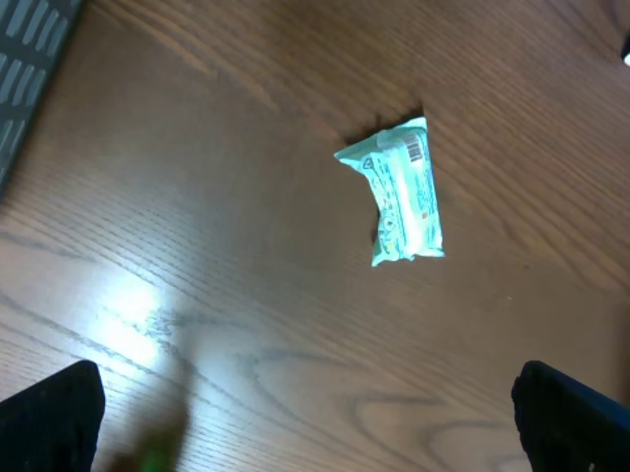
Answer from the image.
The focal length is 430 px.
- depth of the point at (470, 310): 43.7 cm
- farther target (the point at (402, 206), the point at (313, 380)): the point at (313, 380)
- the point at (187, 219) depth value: 36.0 cm
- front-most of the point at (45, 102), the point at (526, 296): the point at (45, 102)
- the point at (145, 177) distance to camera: 34.6 cm
